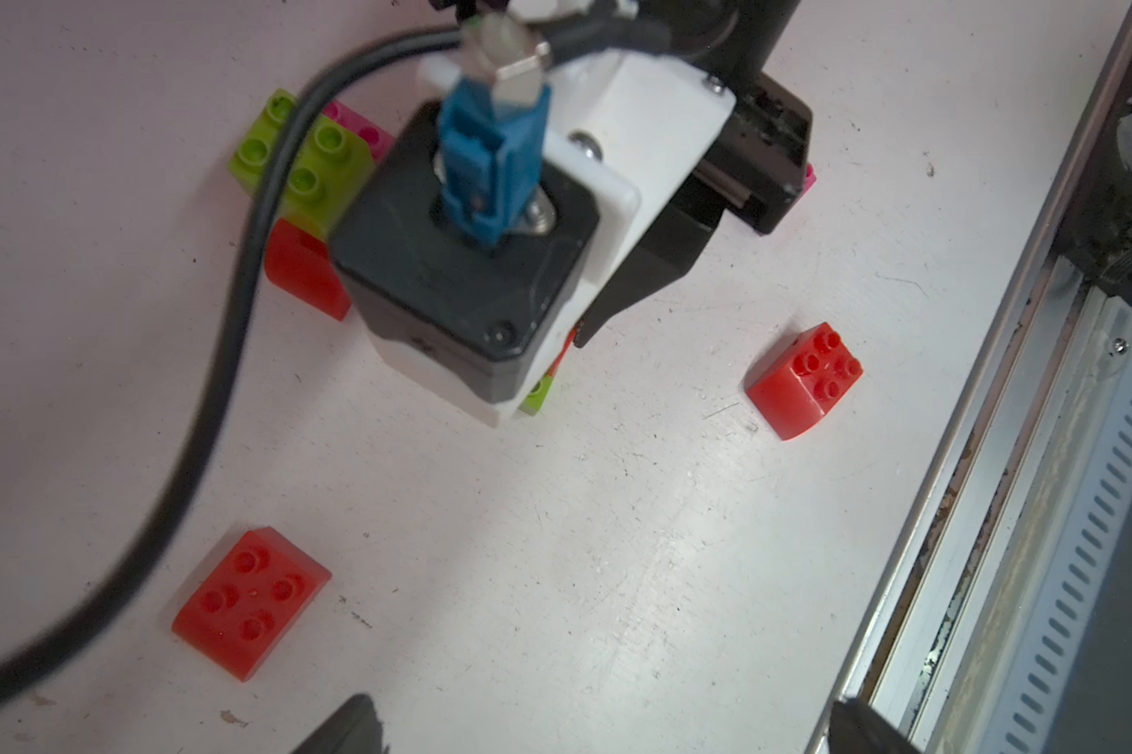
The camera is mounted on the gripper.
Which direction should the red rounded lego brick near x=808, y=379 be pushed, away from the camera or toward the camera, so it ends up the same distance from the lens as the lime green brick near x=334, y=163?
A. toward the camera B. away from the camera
A
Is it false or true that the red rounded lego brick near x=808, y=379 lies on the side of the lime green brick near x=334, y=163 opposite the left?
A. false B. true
B
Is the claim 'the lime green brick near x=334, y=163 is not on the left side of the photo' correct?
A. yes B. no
B
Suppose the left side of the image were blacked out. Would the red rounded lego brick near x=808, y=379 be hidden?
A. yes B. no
B
